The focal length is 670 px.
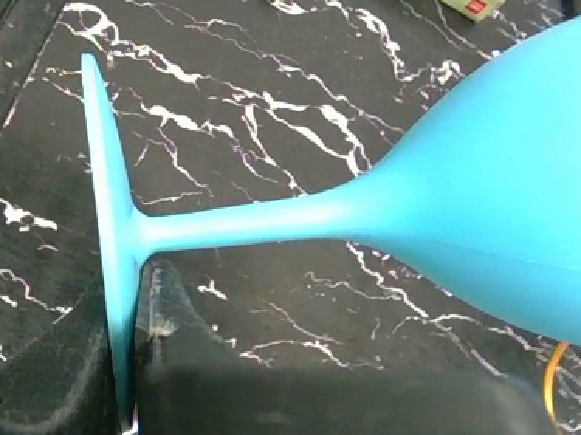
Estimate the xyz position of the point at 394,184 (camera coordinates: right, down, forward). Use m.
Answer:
(0.020, -0.007, 0.139)

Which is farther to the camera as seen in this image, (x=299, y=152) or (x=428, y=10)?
(x=428, y=10)

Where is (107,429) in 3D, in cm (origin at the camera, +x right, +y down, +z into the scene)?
(-2.3, 2.7, 8.2)

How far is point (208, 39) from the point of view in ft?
1.382

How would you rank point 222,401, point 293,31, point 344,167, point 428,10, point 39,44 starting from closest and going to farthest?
point 222,401 < point 39,44 < point 344,167 < point 293,31 < point 428,10

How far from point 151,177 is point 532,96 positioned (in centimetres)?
25.5

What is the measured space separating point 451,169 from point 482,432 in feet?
0.343

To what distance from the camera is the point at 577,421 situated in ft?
1.483

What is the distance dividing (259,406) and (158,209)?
0.326m

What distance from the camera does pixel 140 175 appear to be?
0.353m

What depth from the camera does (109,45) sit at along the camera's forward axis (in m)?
0.378

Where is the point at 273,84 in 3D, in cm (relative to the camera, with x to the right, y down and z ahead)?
(-1.2, -8.6, 43.4)

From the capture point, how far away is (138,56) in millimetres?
386

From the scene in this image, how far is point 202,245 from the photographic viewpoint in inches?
5.35

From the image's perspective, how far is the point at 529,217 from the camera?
13.0 centimetres

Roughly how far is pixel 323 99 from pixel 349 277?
0.124m

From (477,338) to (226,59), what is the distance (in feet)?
0.755

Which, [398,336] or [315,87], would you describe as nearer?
[398,336]

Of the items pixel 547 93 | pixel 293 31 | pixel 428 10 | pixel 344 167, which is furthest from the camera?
pixel 428 10

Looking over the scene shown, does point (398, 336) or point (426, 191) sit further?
point (398, 336)

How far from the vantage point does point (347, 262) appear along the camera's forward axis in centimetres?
40.6

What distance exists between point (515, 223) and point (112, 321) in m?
0.075

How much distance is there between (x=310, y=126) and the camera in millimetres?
436
